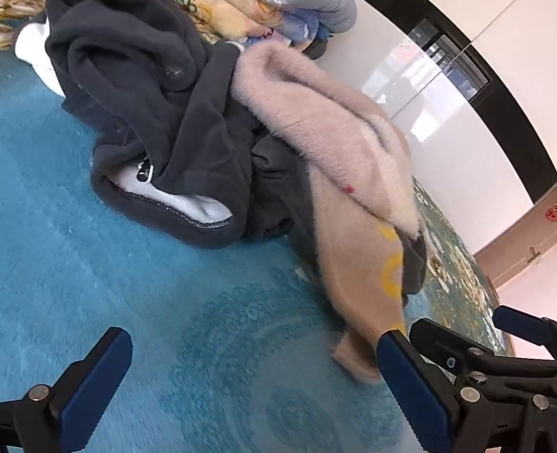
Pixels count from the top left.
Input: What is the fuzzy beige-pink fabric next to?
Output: It is next to a dark grey garment with a zipper.
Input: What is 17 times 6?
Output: 17 times 6 is 102.
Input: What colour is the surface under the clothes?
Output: The surface is mostly blue.
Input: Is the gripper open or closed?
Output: The gripper is open.
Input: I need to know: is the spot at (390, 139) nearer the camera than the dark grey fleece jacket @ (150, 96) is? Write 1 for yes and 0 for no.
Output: 0
